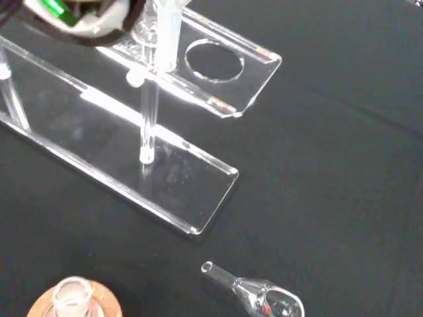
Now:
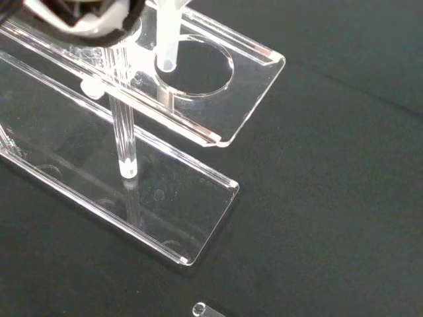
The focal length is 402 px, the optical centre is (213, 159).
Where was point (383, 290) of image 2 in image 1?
[358, 260]
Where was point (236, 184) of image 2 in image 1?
[236, 171]
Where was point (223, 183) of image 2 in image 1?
[225, 171]
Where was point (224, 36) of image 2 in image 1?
[234, 40]
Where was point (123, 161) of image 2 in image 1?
[143, 147]
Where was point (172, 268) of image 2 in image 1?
[183, 237]
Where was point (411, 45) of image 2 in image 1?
[383, 66]
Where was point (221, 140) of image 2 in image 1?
[236, 111]
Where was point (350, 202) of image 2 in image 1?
[331, 189]
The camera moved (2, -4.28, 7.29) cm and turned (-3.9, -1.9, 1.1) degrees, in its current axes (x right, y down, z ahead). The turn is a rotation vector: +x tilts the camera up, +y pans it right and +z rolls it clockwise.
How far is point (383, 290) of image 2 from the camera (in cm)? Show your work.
Same point in image 1: (358, 260)
Lens distortion: small
Corrected for the turn = (358, 260) rotated by (3.9, 1.9, -1.1) degrees = (373, 230)
Parallax in y = 230 - 290 = -60 px
Pixels from centre = 230 - 159 = 71 px
Depth = (focal length × move down - pixels from centre × move ahead) / parallax = (402 × (-4.28) - 71 × 7.29) / (-60) = (-1720.56 - 517.59) / (-60) = -2238.15 / (-60) = 37.3 cm
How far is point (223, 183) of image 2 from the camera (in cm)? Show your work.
Same point in image 1: (225, 171)
Lens distortion: small
Corrected for the turn = (225, 171) rotated by (3.9, 1.9, -1.1) degrees = (238, 143)
Parallax in y = 143 - 183 = -40 px
Pixels from centre = 143 - 159 = -16 px
Depth = (focal length × move down - pixels from centre × move ahead) / parallax = (402 × (-4.28) - (-16) × 7.29) / (-40) = (-1720.56 - (-116.64)) / (-40) = -1603.92 / (-40) = 40.1 cm
